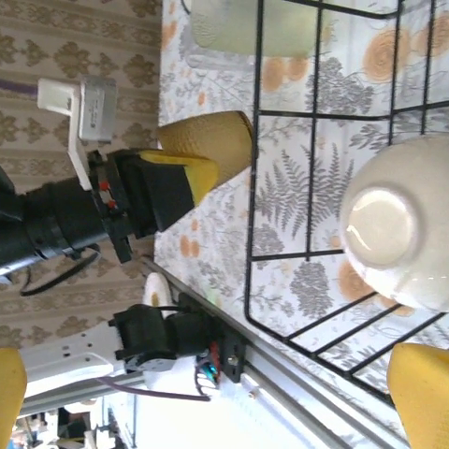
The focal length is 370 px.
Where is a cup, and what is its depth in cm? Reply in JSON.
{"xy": [420, 206], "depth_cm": 19.0}
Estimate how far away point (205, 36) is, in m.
0.328
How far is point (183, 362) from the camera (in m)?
0.662
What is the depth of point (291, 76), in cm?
39.6
